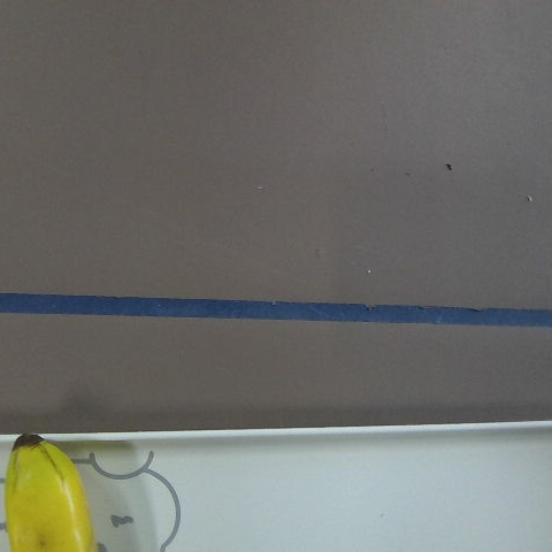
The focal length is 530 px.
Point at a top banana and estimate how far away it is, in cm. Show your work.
Position in the image: (47, 512)
Edge pixels: (5, 492), (84, 492)
Size in the image = 84 - 5 = 79 px
Physical size ≈ 3.3 cm
Depth = focal length × physical size / size in the image = 530 × 3.3 / 79 = 22.1 cm
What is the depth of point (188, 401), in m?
0.277
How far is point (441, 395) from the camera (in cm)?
29.6
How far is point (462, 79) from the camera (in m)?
0.320
